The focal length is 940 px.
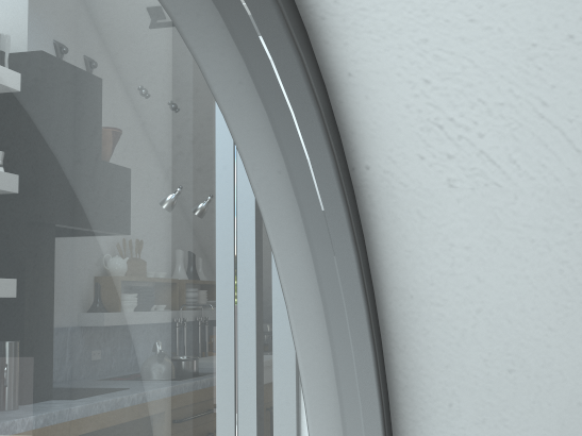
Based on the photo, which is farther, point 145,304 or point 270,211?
point 145,304

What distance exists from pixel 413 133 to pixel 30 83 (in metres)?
34.2

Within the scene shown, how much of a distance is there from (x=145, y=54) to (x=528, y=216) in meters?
32.4

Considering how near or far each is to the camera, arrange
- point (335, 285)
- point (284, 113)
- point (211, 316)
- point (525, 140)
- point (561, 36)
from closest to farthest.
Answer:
point (561, 36), point (525, 140), point (335, 285), point (284, 113), point (211, 316)

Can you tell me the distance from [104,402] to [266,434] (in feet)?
54.3

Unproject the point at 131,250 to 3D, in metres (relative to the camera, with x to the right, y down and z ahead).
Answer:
(-5.58, 1.13, 33.36)

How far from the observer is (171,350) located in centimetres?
3222

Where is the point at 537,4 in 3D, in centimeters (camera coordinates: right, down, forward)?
(20, -17, 75)

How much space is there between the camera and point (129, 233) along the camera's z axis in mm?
32839

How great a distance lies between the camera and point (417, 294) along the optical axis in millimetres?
1051

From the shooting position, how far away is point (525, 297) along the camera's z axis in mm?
1020

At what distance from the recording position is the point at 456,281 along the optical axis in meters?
1.03

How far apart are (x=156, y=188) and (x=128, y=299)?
398 centimetres

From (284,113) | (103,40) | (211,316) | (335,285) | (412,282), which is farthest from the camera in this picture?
(103,40)

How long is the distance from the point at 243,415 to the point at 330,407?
230cm

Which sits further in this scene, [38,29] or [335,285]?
[38,29]

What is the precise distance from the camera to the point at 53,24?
1324 inches

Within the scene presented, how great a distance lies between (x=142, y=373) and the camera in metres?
32.2

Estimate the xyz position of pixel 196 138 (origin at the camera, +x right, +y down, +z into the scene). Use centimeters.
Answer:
(-315, -265, 3156)

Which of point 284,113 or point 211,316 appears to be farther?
point 211,316

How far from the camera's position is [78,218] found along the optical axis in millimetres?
33492

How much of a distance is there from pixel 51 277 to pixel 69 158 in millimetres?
4204

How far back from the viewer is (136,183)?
3339cm
